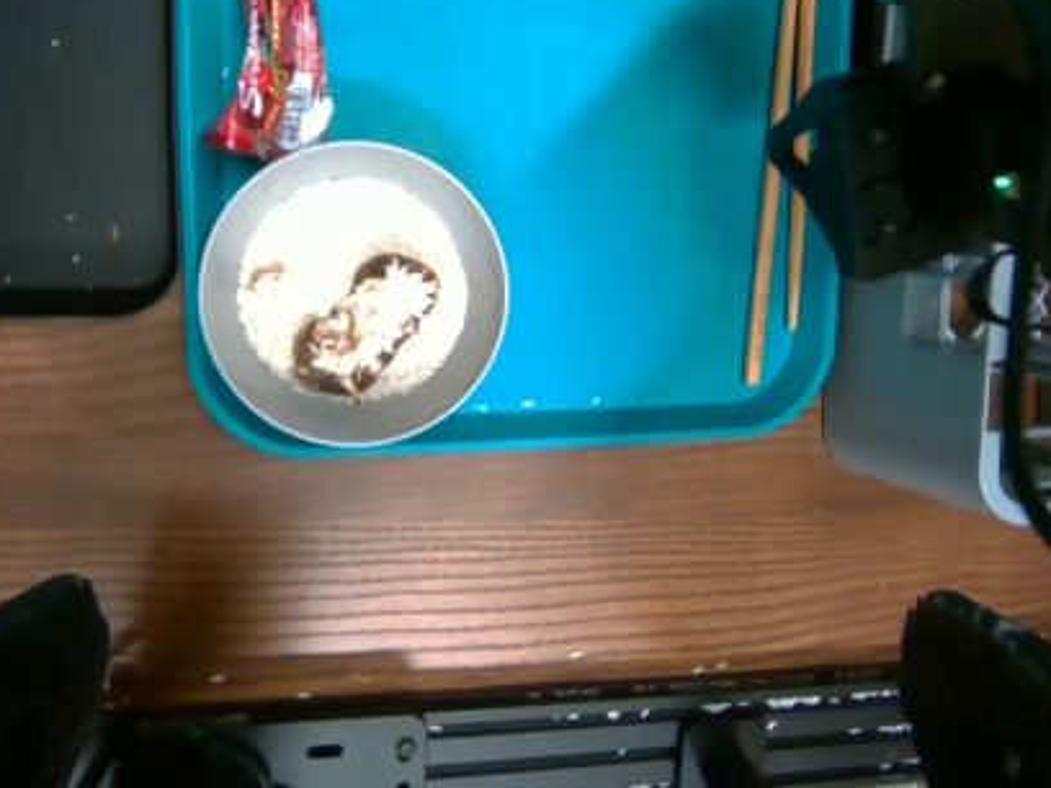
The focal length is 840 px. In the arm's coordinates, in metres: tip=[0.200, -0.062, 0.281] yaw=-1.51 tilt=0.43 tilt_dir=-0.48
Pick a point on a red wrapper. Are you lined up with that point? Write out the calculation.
Red wrapper: at (279, 114)
Spot straight below the gripper: (359, 352)
Offset right in the picture ≈ -0.030 m
Offset up in the picture ≈ 0.093 m
Picture right, in the arm's axes = (cos(yaw), sin(yaw)) = (cos(-1.51), sin(-1.51)) = (0.061, -0.998)
Picture up, in the arm's axes = (-sin(yaw), cos(yaw)) = (0.998, 0.061)
Move = offset right · picture right + offset up · picture up = -0.030 · (0.061, -0.998) + 0.093 · (0.998, 0.061) = (0.091, 0.036) m
Target = tip + move = (0.200, -0.062) + (0.091, 0.036) = (0.291, -0.026) m
Distance to move = √(0.091² + 0.036²) = 0.098 m
Lined up (within 0.02 m)? 0.098 ≥ 0.02, so no
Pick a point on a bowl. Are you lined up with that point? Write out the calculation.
Bowl: at (331, 423)
Spot straight below the gripper: (359, 352)
Offset right in the picture ≈ -0.012 m
Offset up in the picture ≈ -0.028 m
Picture right, in the arm's axes = (cos(yaw), sin(yaw)) = (cos(-1.51), sin(-1.51)) = (0.061, -0.998)
Picture up, in the arm's axes = (-sin(yaw), cos(yaw)) = (0.998, 0.061)
Move = offset right · picture right + offset up · picture up = -0.012 · (0.061, -0.998) + (-0.028) · (0.998, 0.061) = (-0.029, 0.010) m
Target = tip + move = (0.200, -0.062) + (-0.029, 0.010) = (0.171, -0.052) m
Distance to move = √((-0.029)² + 0.010²) = 0.031 m
Lined up (within 0.02 m)? 0.031 ≥ 0.02, so no
